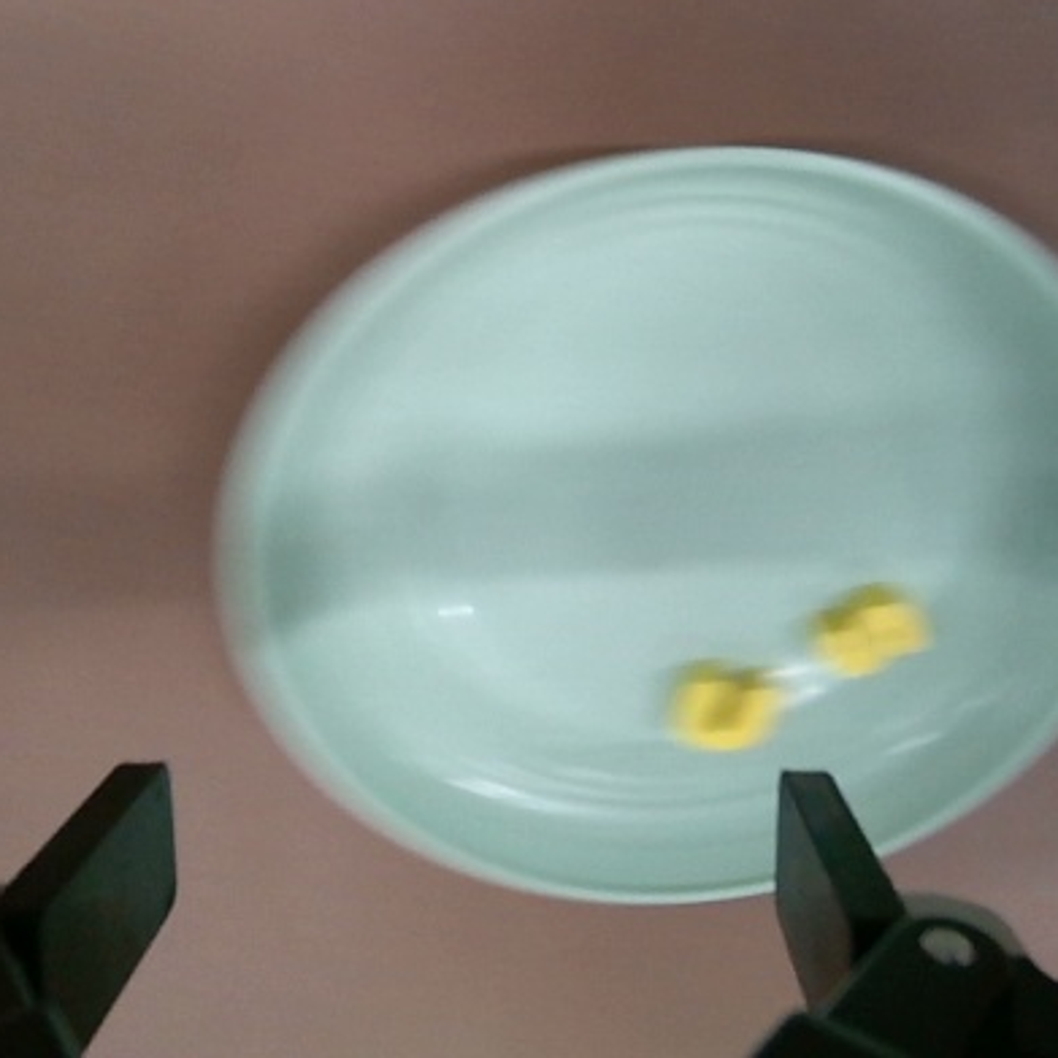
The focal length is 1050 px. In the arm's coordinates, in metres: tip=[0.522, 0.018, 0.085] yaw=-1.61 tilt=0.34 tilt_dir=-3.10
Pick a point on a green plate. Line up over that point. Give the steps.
Green plate: pixel (658, 401)
Going straight down, the gripper lands at: (490, 506)
Gap right in the image ~ 0.038 m
Gap up in the image ~ 0.026 m
Image right, in the arm's axes = (cos(yaw), sin(yaw)) = (cos(-1.61), sin(-1.61)) = (-0.039, -0.999)
Image up, in the arm's axes = (-sin(yaw), cos(yaw)) = (0.999, -0.039)
Move = gap right * image right + gap up * image up = 0.038 * (-0.039, -0.999) + 0.026 * (0.999, -0.039) = (0.024, -0.039) m
Goal = tip + move = (0.522, 0.018) + (0.024, -0.039) = (0.546, -0.021) m
Length of the move = sqrt(0.024**2 + (-0.039)**2) = 0.046 m
Lined up before moving (within 0.02 m)? 0.046 >= 0.02, so no
